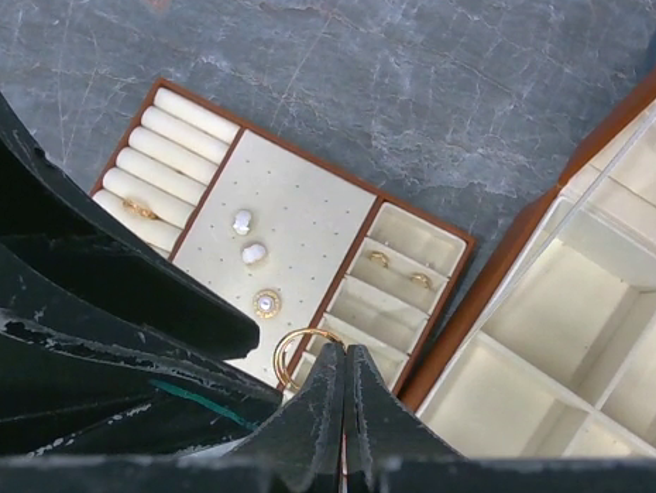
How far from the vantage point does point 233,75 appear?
361mm

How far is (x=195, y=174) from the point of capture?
1.089 ft

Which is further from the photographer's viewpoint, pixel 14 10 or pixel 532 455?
pixel 14 10

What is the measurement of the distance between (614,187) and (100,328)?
0.259 m

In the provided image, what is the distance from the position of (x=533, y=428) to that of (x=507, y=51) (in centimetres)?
23.5

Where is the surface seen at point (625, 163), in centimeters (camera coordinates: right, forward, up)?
(14.7, 26.7, 4.1)

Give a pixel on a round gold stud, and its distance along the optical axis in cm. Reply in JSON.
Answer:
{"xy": [268, 304], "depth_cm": 31.3}

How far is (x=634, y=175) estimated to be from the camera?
27.0 cm

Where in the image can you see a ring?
(140, 209)

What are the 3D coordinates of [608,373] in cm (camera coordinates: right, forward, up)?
(15.5, 29.3, -7.0)

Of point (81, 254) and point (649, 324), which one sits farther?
point (649, 324)

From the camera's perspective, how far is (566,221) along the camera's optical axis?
290mm

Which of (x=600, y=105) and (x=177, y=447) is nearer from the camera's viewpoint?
(x=177, y=447)

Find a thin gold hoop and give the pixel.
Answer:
[301, 356]

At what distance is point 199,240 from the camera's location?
323 millimetres

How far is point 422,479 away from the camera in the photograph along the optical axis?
3.2 centimetres

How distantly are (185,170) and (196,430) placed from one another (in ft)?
0.711

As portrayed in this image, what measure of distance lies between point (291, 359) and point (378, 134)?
149 mm

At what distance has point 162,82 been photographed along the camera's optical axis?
338 millimetres

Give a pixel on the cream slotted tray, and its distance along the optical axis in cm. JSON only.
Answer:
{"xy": [304, 225], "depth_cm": 32.2}

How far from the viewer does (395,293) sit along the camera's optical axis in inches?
12.77
